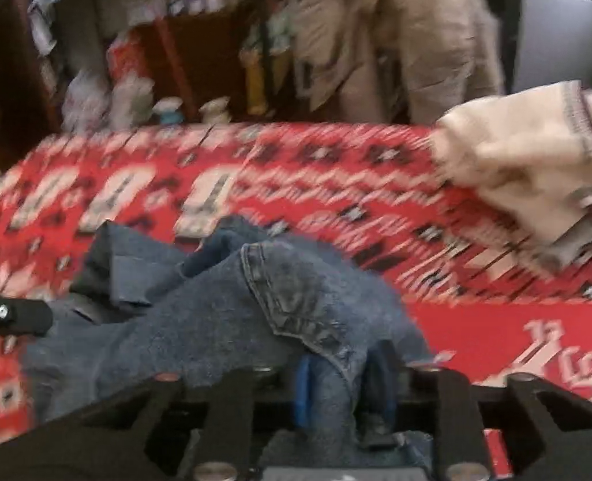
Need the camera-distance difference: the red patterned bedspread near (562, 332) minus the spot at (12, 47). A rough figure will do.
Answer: -174 cm
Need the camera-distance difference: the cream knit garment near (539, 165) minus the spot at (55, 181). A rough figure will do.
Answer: -23 cm
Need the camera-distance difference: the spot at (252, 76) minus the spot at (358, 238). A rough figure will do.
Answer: 133 cm
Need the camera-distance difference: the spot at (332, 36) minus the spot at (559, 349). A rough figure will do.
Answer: 80 cm
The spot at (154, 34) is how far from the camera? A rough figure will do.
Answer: 168 cm
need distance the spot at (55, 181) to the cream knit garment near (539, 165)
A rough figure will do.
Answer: 58 cm
